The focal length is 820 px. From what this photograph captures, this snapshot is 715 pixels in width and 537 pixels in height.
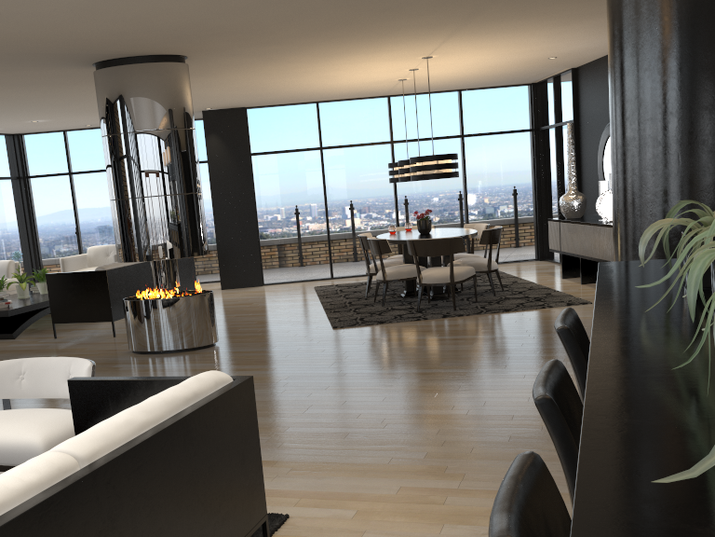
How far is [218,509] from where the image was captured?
275 centimetres

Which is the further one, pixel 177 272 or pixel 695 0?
pixel 177 272

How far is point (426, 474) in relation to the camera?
400cm

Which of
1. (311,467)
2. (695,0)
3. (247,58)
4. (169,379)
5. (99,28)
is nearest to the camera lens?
(169,379)

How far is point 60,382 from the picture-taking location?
165 inches

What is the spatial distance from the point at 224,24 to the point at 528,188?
7.68 m

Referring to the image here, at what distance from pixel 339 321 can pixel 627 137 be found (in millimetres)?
5199

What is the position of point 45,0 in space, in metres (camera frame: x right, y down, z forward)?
(-1.97, -1.68, 5.24)

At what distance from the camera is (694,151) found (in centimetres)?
383

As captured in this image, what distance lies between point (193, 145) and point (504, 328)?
3.37 m

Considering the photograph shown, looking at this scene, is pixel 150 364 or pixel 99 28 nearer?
pixel 99 28

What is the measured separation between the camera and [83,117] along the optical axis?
1193 centimetres

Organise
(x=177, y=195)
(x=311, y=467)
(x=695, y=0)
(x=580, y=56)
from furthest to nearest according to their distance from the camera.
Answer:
(x=580, y=56), (x=177, y=195), (x=311, y=467), (x=695, y=0)

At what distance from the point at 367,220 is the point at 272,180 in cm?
161

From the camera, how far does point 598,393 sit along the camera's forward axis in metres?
1.30

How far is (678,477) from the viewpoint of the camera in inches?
30.1

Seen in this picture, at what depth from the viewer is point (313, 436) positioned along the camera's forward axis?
4.75 metres

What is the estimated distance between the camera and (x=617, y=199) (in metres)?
4.03

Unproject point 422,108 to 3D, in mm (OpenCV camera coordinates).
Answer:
(990, -2447, 12928)

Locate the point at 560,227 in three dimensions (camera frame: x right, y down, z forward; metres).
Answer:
(2.60, -0.51, 10.72)

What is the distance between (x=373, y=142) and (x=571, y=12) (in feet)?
18.9

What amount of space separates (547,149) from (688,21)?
9.16 m

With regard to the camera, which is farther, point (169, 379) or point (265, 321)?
point (265, 321)
